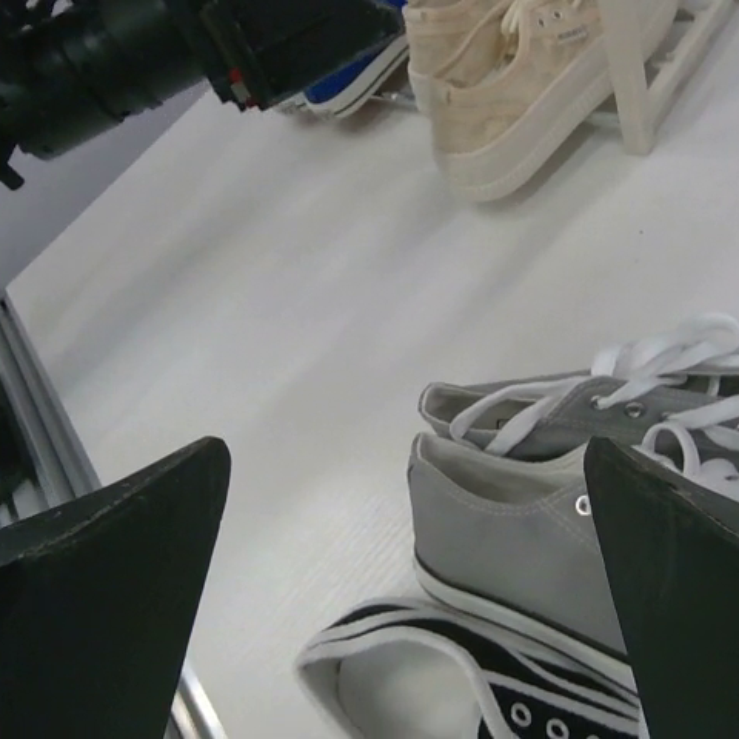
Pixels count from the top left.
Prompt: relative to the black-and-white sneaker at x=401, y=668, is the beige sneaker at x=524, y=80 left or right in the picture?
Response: right

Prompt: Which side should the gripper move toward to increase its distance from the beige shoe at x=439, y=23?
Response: left

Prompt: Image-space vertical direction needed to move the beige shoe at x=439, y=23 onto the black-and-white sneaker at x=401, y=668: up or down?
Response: down

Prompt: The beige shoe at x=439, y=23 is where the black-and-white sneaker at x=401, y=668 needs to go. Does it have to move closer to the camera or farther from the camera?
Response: farther

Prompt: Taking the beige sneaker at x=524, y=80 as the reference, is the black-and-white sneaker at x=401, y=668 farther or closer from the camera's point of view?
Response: closer

